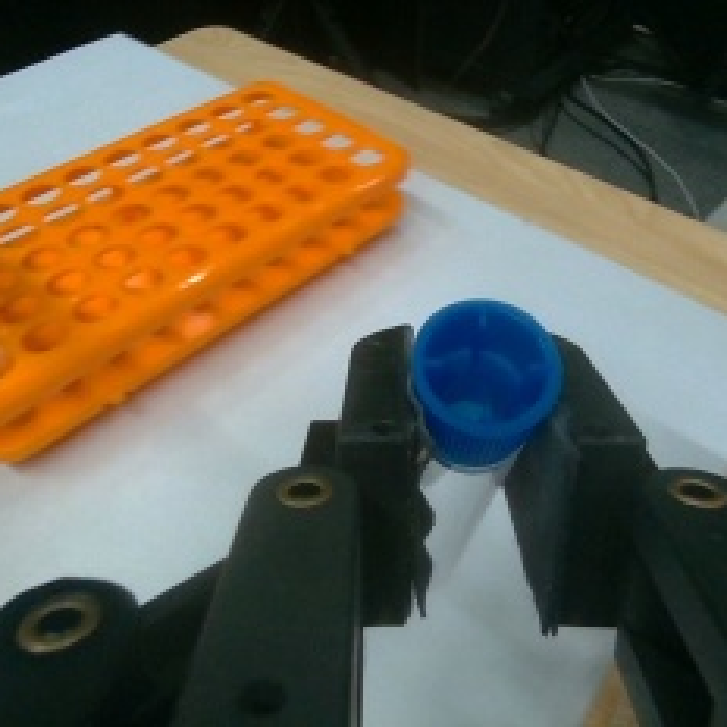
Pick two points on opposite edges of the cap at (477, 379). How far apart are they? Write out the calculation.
Real span ~ 2.1 cm
Edge pixels: (429, 444), (528, 314)
Span in the image = sqrt((528 - 429)**2 + (444 - 314)**2) = 163 px
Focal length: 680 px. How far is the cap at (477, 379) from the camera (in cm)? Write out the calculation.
Depth = focal length * real span / span in the image = 680 * 2.1 / 163 = 8.8 cm
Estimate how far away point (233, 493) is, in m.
0.274
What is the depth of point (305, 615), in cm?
5.4
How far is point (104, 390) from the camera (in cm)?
28.3
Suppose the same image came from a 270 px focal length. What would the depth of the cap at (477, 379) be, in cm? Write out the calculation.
Depth = focal length * real span / span in the image = 270 * 2.1 / 163 = 3.5 cm
